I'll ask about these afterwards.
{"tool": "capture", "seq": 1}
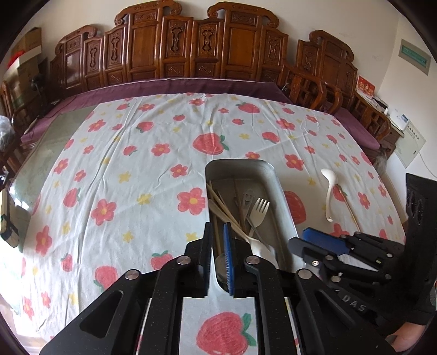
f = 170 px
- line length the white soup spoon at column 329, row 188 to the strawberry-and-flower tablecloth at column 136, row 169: 43.4 centimetres.
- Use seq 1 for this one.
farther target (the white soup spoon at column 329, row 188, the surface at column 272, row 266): The white soup spoon at column 329, row 188.
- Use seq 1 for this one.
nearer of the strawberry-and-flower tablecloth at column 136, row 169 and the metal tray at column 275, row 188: The metal tray.
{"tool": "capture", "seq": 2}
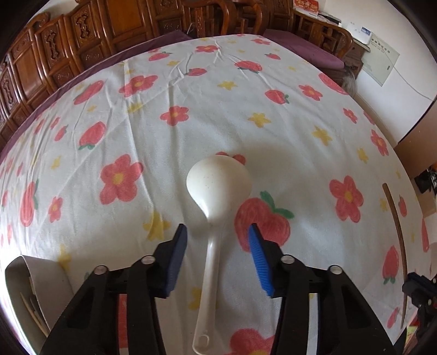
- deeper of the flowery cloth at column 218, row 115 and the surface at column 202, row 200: The flowery cloth at column 218, row 115.
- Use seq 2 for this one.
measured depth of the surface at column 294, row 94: 20.9 centimetres.
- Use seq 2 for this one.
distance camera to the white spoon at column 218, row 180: 12.4 centimetres.
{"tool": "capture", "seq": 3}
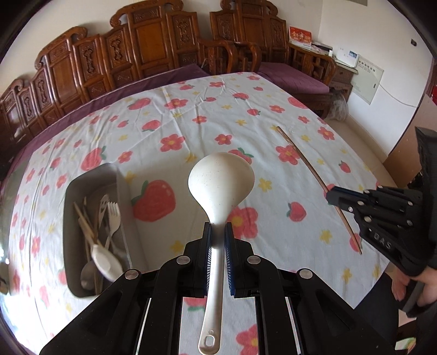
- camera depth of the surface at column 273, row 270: 6.6 centimetres.
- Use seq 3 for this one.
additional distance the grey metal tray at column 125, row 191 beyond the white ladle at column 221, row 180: 12.0 centimetres.
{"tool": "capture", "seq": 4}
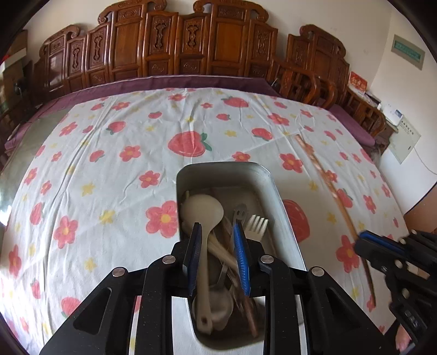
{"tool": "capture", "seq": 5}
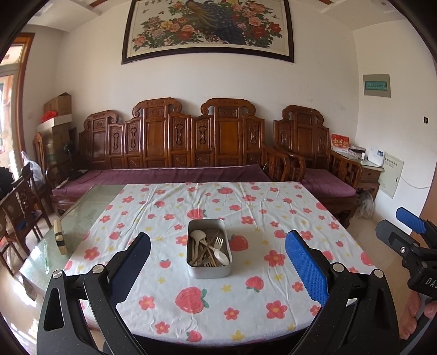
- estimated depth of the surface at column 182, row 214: 68.2 centimetres.
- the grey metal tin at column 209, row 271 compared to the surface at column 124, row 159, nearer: The grey metal tin at column 209, row 271.
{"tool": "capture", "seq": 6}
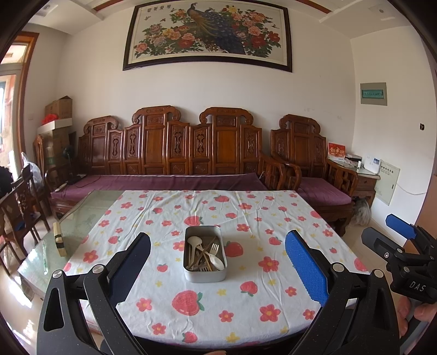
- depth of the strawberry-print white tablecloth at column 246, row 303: 35.2 centimetres.
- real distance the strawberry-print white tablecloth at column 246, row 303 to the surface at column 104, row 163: 182.7 centimetres.
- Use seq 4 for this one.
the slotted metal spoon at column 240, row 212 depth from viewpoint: 23.2 centimetres.
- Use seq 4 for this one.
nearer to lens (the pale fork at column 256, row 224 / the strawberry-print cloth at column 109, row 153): The pale fork.
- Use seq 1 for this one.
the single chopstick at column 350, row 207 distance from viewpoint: 31.4 centimetres.
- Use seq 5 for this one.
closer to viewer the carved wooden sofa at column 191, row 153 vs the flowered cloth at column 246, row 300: The flowered cloth.
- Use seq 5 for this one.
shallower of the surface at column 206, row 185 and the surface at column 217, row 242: The surface at column 217, row 242.
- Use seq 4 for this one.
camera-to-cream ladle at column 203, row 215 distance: 19.7 centimetres.
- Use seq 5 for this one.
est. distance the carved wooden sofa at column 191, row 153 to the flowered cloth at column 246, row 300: 136.3 centimetres.
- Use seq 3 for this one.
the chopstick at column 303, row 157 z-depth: 31.3 centimetres.
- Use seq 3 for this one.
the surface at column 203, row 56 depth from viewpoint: 90.9 centimetres.
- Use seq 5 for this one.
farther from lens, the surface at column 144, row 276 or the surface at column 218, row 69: The surface at column 218, row 69.
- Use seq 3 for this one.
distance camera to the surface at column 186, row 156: 31.4 centimetres.
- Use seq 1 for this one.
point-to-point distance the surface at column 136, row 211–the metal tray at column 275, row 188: 24.3 centimetres.
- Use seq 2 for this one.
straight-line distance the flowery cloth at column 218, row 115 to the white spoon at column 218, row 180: 9.7 centimetres.
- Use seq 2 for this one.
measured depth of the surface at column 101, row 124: 18.2 centimetres.
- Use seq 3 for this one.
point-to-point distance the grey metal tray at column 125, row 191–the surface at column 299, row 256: 28.4 centimetres.
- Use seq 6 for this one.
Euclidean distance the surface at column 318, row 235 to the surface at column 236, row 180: 91.8 centimetres.
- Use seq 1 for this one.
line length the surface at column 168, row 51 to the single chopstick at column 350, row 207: 131.2 centimetres.
